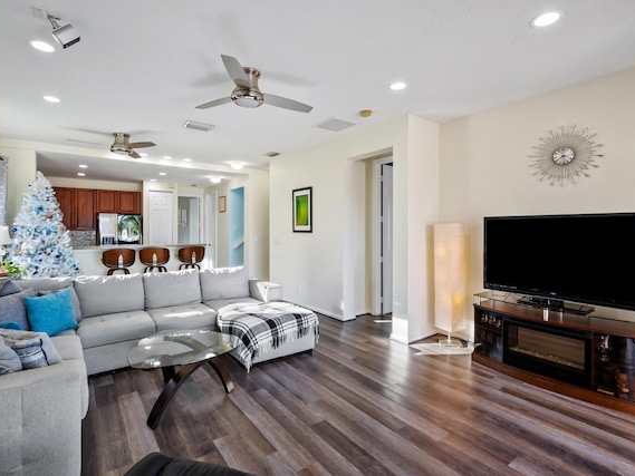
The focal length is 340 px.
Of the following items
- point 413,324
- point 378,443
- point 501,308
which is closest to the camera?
point 378,443

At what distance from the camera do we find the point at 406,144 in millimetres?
3907

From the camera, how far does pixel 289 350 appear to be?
136 inches

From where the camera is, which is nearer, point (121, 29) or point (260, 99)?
point (121, 29)

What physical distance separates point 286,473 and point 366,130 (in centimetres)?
378

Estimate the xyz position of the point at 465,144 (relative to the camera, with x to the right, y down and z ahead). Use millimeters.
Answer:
(1728, -1093, 3959)

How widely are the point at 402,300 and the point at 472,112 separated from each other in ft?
7.50

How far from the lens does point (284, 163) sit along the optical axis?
5.99 metres

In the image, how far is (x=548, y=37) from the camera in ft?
7.58

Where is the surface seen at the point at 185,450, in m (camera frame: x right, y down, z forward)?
(-0.79, 1.27, 1.99)

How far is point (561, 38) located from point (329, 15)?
1613mm

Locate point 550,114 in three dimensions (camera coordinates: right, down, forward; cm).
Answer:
(222, -118, 326)

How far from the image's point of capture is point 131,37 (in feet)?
7.43

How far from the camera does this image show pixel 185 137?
15.9ft

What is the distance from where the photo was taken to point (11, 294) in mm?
2688

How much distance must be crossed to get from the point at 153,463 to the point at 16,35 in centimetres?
279

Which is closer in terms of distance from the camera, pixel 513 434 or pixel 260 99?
pixel 513 434

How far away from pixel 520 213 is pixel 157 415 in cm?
369

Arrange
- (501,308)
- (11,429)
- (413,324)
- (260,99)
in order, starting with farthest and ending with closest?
(413,324) → (501,308) → (260,99) → (11,429)

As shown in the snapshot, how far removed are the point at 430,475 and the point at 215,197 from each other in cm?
845

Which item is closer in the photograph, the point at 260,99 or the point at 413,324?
the point at 260,99

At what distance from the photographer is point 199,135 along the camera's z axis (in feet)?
15.6

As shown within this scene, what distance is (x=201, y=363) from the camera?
2.43 metres
